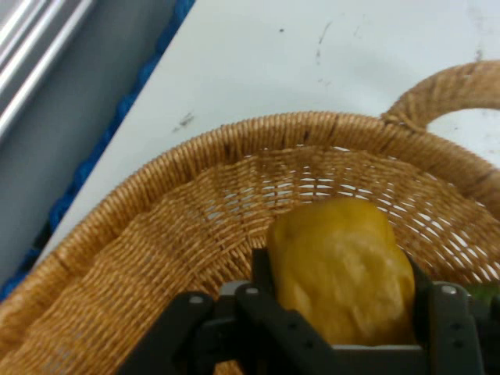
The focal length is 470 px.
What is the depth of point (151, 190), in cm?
22.7
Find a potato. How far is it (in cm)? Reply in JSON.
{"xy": [343, 269], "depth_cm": 14.6}
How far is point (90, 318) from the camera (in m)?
0.244
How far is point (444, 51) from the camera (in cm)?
34.1
